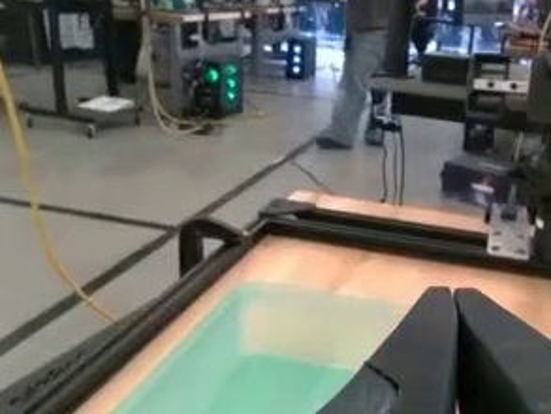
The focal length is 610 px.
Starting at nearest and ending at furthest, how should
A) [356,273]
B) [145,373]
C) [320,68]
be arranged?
[145,373]
[356,273]
[320,68]

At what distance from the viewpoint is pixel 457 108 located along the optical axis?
108.9cm

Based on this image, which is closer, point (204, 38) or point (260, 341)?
point (260, 341)

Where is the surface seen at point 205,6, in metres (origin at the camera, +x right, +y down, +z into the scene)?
(-0.487, -1.470, 4.635)

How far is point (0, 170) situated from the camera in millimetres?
3565

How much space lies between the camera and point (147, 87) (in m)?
4.825

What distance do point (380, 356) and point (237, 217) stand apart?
9.664 ft

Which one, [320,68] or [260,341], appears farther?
[320,68]

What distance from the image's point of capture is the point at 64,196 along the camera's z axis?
127.46 inches

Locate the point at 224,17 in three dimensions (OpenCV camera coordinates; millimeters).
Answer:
(-357, -1409, 4687)

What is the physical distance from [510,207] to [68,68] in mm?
5309

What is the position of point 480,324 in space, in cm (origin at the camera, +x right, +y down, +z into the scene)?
(3.0, 1.7, 8.5)

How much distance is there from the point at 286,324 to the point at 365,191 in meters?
2.848

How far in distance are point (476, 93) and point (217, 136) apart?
395.2 centimetres

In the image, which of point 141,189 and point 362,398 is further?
point 141,189

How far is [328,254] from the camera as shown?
28.95 inches

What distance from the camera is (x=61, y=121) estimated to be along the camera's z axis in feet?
15.244

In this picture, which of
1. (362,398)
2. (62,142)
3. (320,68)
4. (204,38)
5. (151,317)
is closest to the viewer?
(362,398)

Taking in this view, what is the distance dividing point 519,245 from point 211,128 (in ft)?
13.060

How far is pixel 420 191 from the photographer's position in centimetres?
327.5

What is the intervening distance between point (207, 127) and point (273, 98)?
3.282 ft

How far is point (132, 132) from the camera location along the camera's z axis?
4.445 m

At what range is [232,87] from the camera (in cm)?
475.5
